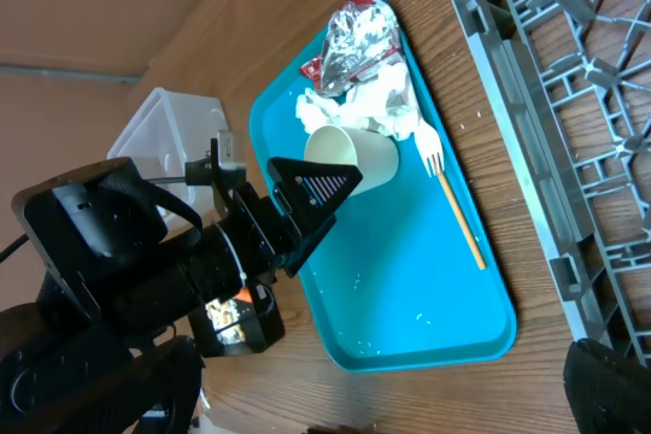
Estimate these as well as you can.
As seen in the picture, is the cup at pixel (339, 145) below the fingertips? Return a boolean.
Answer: False.
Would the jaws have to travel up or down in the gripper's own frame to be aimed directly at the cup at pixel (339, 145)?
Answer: To aim directly at the cup at pixel (339, 145), the end effector must shift, in its own frame, down.
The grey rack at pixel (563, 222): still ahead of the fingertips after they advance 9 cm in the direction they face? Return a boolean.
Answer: true
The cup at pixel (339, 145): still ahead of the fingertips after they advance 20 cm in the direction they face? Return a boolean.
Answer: true
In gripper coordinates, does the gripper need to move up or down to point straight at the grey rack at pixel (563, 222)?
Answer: To aim directly at the grey rack at pixel (563, 222), the end effector must shift, in its own frame, down.
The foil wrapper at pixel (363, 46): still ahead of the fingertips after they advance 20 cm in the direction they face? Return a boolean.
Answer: true
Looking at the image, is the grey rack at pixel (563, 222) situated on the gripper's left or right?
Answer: Right!
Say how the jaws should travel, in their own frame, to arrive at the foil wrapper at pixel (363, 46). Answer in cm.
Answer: In gripper coordinates, the offset from the fingertips to the foil wrapper at pixel (363, 46) is 2.2 cm to the left, 6.3 cm up and 36.8 cm forward.
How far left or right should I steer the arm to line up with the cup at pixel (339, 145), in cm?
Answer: Maybe 4.7 cm to the left.
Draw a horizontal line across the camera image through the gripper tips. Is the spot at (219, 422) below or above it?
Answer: In the camera image, the spot at (219, 422) is below the gripper tips.
